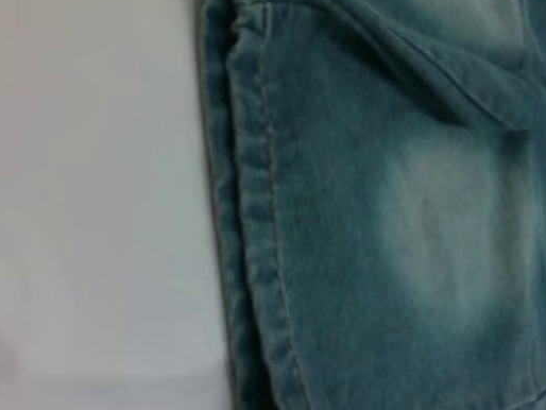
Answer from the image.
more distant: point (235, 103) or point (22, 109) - point (235, 103)
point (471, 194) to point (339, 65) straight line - 12.2 cm
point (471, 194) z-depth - 34.7 cm
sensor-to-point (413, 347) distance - 28.2 cm
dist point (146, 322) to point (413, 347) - 14.2 cm
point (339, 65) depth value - 26.9 cm
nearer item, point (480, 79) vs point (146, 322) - point (146, 322)
